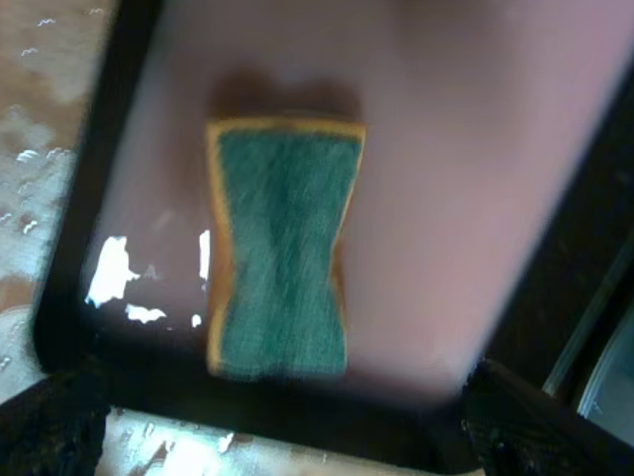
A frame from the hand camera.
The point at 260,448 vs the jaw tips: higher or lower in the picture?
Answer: lower
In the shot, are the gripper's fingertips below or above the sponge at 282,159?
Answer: below
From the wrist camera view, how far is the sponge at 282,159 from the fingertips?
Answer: 79mm
